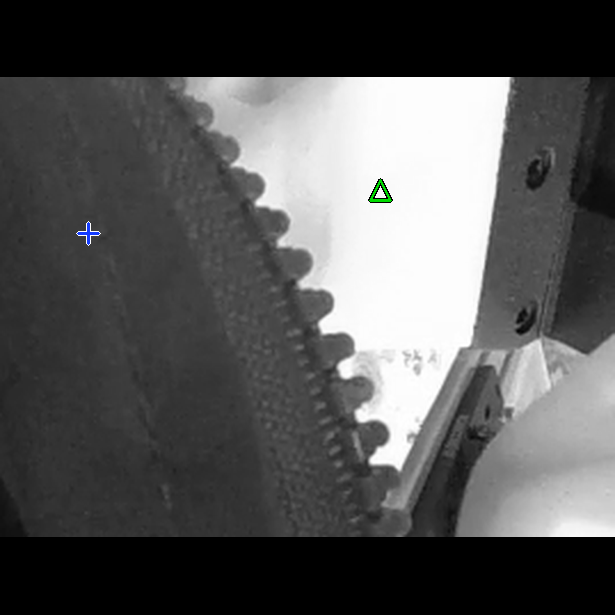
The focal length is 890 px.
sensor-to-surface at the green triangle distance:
112 mm.
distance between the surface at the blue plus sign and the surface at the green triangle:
48 mm.
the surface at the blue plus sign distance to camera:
74 mm.
